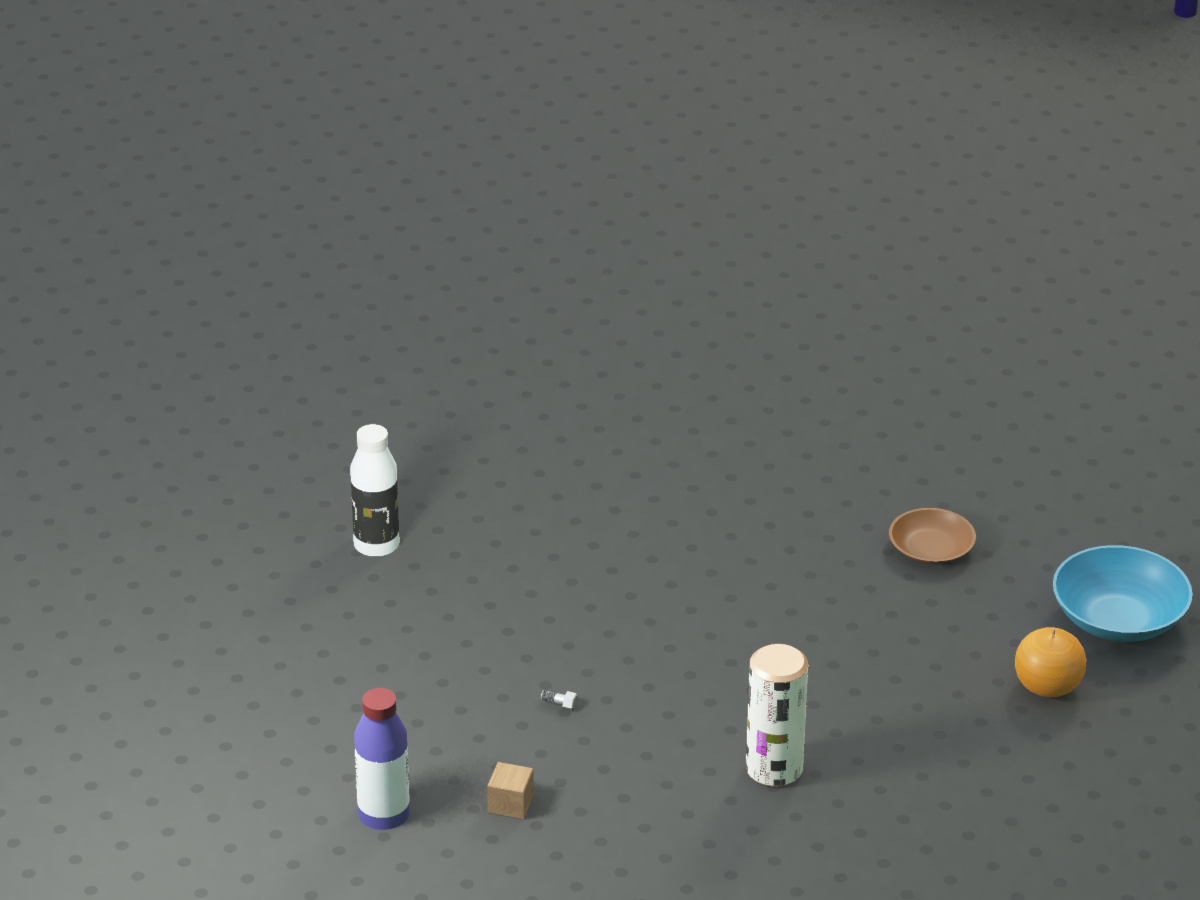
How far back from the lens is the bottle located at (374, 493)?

11.8 feet

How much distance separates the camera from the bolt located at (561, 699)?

11.3 feet

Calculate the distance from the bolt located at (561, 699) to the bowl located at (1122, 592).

1.9 feet

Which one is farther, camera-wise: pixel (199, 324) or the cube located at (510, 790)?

pixel (199, 324)

